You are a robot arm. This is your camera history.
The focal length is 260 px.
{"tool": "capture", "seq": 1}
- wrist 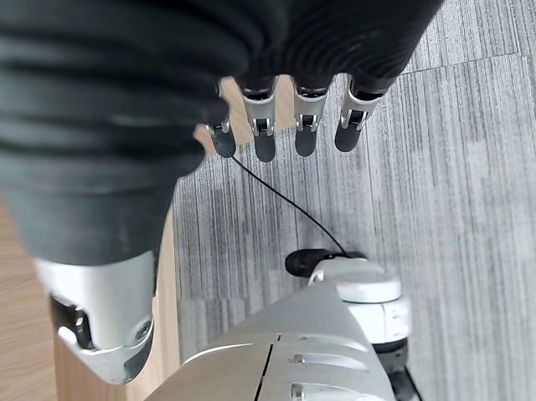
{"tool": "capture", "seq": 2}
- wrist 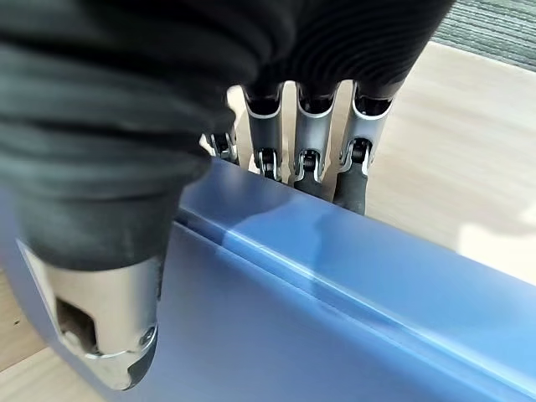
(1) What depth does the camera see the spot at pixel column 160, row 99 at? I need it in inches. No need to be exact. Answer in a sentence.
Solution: Measured from the camera, the spot at pixel column 160, row 99 is 2 inches away.
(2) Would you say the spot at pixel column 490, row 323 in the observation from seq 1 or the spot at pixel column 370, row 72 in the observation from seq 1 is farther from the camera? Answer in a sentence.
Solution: As for the spot at pixel column 490, row 323 in the observation from seq 1 and the spot at pixel column 370, row 72 in the observation from seq 1, the farther away is the spot at pixel column 490, row 323 in the observation from seq 1.
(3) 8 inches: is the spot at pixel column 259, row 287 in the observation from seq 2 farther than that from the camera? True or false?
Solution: false
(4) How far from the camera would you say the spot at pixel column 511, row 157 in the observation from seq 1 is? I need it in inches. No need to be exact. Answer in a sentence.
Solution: Relative to the camera, the spot at pixel column 511, row 157 in the observation from seq 1 sits at a depth of 20 inches.
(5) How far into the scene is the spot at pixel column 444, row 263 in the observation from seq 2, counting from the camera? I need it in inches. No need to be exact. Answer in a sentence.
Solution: Relative to the camera, the spot at pixel column 444, row 263 in the observation from seq 2 sits at a depth of 4 inches.
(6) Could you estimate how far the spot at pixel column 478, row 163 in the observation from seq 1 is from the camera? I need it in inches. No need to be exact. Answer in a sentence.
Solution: The distance from the camera to the spot at pixel column 478, row 163 in the observation from seq 1 is 21 inches.
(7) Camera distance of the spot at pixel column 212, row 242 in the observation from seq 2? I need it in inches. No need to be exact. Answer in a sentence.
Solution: The camera's distance to the spot at pixel column 212, row 242 in the observation from seq 2 comes out to 4 inches.
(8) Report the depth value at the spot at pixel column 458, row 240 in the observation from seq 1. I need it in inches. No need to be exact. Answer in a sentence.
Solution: The photo places the spot at pixel column 458, row 240 in the observation from seq 1 at a depth of 21 inches.
